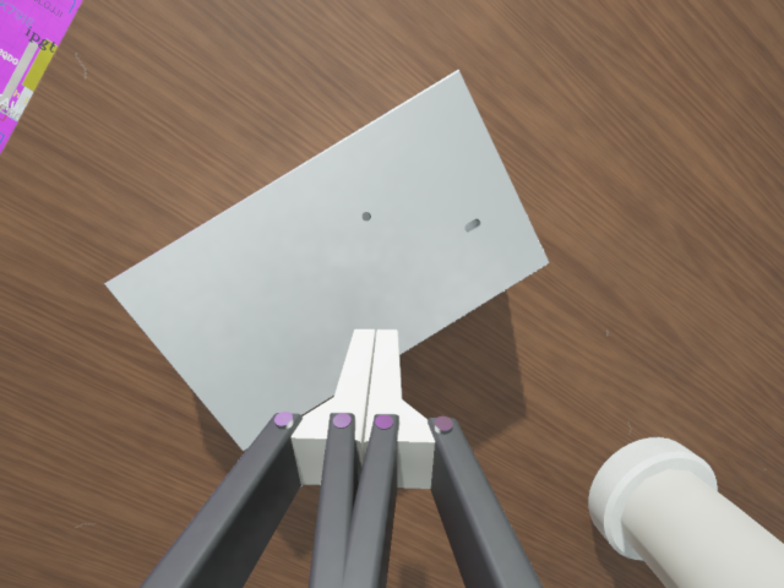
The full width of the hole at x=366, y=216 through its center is 4 millimeters.
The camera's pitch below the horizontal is 75 degrees.
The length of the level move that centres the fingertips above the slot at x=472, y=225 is 65 millimeters.
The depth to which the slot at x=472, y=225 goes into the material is 5 millimeters.
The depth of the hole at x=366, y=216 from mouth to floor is 6 millimeters.
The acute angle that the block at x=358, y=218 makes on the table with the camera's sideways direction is 30 degrees.
